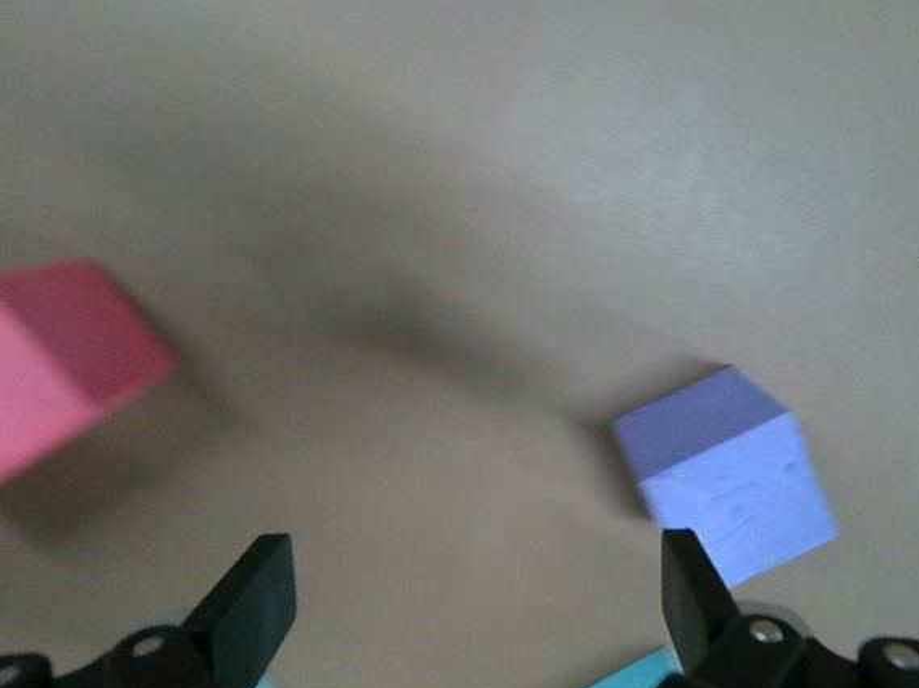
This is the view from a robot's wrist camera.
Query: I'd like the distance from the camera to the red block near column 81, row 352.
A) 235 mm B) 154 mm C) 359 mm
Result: A) 235 mm
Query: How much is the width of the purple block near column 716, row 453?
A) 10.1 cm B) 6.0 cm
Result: B) 6.0 cm
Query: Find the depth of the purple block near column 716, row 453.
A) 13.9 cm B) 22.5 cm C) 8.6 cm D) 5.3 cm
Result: B) 22.5 cm
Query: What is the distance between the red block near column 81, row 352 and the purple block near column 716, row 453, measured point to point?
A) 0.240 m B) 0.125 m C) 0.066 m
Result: A) 0.240 m
